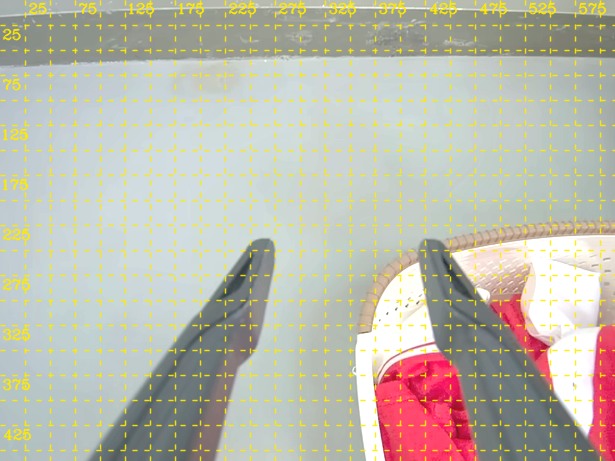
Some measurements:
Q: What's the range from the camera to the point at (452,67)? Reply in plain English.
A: Looks like 50.9 cm.
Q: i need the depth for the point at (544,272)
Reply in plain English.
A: I'd estimate 30.7 cm.
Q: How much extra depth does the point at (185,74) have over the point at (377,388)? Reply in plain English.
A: The point at (185,74) is farther by 20.4 cm.
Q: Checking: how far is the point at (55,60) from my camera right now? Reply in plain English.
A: 50.6 cm from the camera.
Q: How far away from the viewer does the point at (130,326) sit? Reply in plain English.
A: 38.2 cm from the camera.
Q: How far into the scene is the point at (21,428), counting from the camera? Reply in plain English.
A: I'd estimate 34.7 cm.
